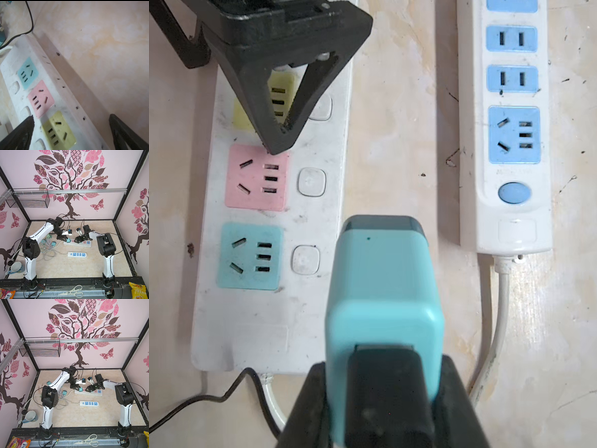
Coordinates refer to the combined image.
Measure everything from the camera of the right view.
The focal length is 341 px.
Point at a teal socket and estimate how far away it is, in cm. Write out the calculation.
Position in the image: (249, 256)
Endpoints: (220, 254), (280, 259)
Size in the image = √((280 − 220)² + (259 − 254)²) = 60 px
Actual size ≈ 3.3 cm
Depth = focal length × actual size ÷ size in the image = 341 × 3.3 ÷ 60 = 18.8 cm
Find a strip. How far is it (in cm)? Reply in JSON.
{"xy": [272, 341], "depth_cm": 19.3}
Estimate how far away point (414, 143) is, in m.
0.236
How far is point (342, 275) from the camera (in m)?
0.079
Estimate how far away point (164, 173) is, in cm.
22.0
